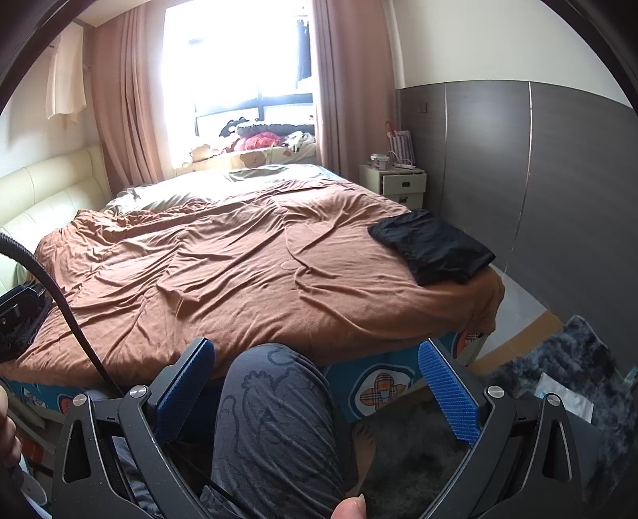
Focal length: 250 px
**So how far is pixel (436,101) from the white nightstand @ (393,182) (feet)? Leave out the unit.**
2.3

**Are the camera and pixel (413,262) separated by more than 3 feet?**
nope

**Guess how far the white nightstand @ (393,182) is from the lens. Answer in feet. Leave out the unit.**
5.6

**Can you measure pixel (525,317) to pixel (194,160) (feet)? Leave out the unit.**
8.1

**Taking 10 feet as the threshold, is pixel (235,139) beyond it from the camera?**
nope

